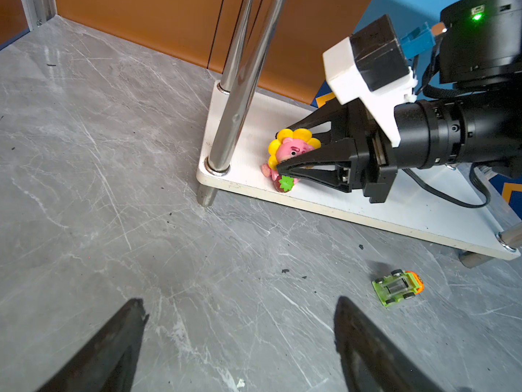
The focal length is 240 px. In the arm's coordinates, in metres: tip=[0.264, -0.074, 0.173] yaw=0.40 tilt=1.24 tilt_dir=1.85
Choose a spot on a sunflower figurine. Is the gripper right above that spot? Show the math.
Sunflower figurine: pixel (292, 147)
Where the gripper would land: (171, 371)
Offset right in the image ≈ 0.078 m
Offset up in the image ≈ 0.167 m
Image right, in the arm's axes = (cos(yaw), sin(yaw)) = (cos(0.40), sin(0.40)) = (0.921, 0.389)
Image up, in the arm's axes = (-sin(yaw), cos(yaw)) = (-0.389, 0.921)
Move = offset right × image right + offset up × image up = 0.078 × (0.921, 0.389) + 0.167 × (-0.389, 0.921) = (0.007, 0.184) m
Target = tip + move = (0.264, -0.074) + (0.007, 0.184) = (0.271, 0.110) m
Length of the move = √(0.007² + 0.184²) = 0.184 m
Lined up (within 0.02 m)? 0.184 ≥ 0.02, so no
